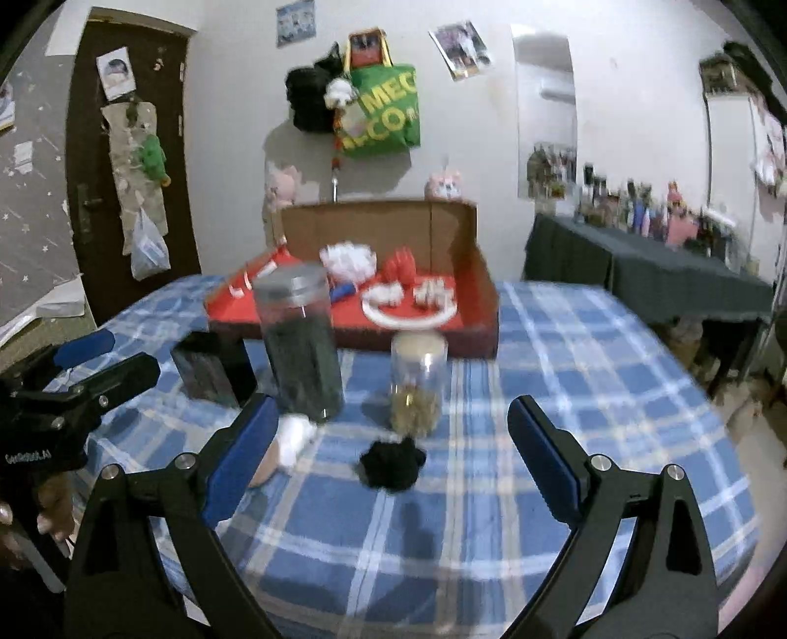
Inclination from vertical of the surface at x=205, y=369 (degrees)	1
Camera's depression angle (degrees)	28
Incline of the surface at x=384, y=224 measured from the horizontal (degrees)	87
